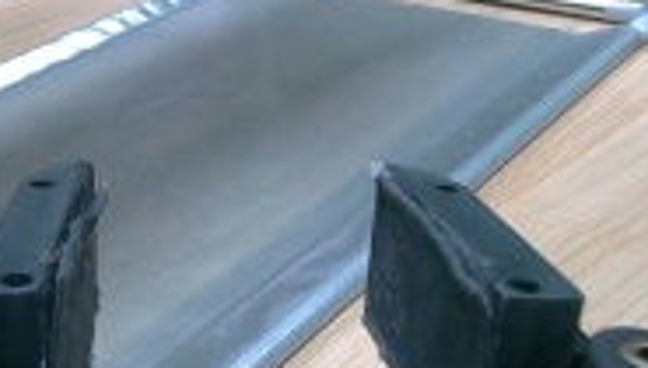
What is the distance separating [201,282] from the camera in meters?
0.254

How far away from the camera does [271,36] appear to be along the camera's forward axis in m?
0.437

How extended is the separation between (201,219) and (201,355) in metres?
0.072

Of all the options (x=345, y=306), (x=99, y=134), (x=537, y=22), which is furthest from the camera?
(x=537, y=22)

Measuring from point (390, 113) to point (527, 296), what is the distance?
0.912 ft

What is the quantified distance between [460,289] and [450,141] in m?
0.251

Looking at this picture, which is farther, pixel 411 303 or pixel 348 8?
pixel 348 8

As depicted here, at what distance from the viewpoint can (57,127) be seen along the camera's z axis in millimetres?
352

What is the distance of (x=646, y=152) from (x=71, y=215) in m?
0.277

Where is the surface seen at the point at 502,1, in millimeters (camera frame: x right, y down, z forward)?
(98, -103, 460)

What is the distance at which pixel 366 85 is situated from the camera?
1.236 feet

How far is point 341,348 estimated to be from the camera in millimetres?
229

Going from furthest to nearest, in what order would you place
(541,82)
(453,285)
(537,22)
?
(537,22)
(541,82)
(453,285)

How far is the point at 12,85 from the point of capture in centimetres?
39.4

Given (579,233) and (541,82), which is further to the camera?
(541,82)

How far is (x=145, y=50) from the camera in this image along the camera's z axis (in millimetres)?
426

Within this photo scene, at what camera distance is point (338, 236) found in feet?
0.904

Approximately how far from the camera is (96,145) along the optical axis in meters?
0.336

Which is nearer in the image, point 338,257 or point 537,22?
point 338,257

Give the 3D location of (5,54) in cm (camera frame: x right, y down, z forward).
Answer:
(-19.2, -7.9, 43.4)

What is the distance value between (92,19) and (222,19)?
0.089 meters

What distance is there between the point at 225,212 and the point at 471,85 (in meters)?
0.146

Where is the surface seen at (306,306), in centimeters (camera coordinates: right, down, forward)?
(-0.6, 3.9, 24.5)
